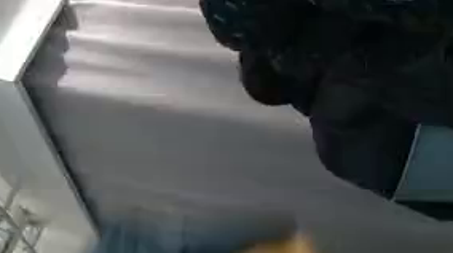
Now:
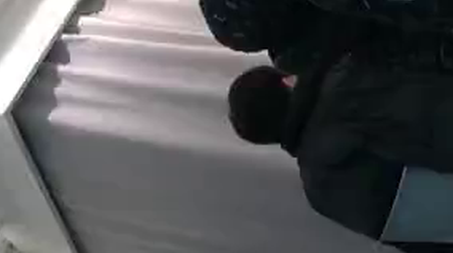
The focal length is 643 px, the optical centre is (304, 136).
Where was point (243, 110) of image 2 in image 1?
[254, 71]
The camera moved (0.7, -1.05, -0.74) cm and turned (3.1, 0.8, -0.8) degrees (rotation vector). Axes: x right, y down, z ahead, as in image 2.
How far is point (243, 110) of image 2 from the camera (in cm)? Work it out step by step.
In image 1: (254, 71)
Lens distortion: small
With the camera's turn undone = (254, 71) rotated by (-3.1, -0.8, 0.8) degrees = (246, 105)
Disparity in y = 105 - 110 = -5 px, too small to triangulate
Depth by eye ≈ 136.9 cm
